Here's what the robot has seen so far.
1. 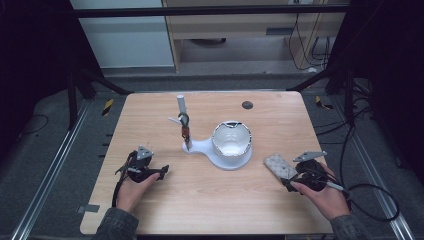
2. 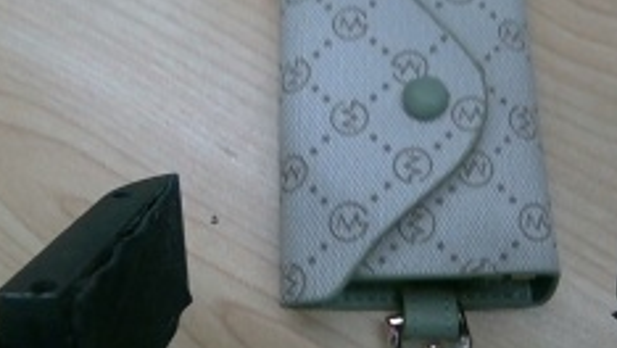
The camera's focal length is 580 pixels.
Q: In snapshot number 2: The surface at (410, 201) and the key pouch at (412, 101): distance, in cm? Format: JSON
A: {"result_cm": 2.3}
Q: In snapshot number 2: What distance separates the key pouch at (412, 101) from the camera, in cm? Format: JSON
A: {"result_cm": 12.7}
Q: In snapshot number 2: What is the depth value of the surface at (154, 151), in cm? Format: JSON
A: {"result_cm": 15.4}
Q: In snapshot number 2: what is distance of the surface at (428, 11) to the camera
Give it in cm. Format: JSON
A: {"result_cm": 13.3}
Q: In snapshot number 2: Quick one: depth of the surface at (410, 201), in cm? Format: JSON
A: {"result_cm": 12.0}
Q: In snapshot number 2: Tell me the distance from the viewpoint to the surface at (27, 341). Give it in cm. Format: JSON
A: {"result_cm": 6.5}
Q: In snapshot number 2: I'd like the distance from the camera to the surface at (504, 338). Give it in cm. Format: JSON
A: {"result_cm": 13.6}
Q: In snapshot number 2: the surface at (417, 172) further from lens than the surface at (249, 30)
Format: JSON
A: {"result": false}
